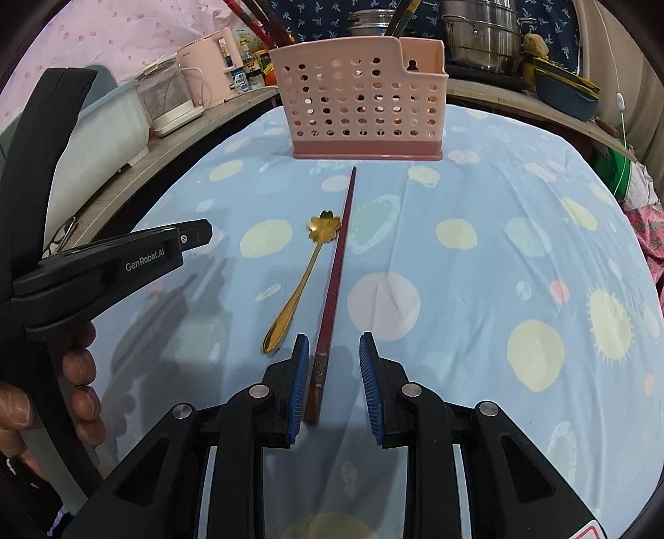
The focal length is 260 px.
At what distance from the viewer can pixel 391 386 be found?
0.272 ft

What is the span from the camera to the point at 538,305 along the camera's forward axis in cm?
13.5

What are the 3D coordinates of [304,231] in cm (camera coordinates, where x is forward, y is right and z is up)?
(21.0, -2.4, 3.9)

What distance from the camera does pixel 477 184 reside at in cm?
22.0

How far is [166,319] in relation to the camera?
176 mm

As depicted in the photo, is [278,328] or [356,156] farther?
[356,156]

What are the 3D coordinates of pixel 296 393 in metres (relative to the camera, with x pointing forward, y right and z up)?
(0.081, -0.013, -0.039)

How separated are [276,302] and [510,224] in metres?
0.202

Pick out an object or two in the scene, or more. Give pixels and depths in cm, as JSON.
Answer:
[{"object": "spoon", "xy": [282, 326], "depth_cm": 15.7}, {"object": "holder", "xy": [365, 112], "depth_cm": 23.2}, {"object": "chopstick", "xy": [337, 265], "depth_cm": 18.1}]

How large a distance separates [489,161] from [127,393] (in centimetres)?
43.9

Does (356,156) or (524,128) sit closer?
(356,156)

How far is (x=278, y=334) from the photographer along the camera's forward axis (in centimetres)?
15.3

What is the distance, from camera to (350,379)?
13.3cm

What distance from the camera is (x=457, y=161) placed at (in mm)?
252

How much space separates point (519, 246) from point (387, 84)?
19.7 cm

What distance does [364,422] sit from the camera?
0.385 feet

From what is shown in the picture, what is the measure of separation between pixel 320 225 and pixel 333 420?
14.1 cm

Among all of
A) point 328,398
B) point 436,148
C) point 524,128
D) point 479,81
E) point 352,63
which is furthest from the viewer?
point 479,81
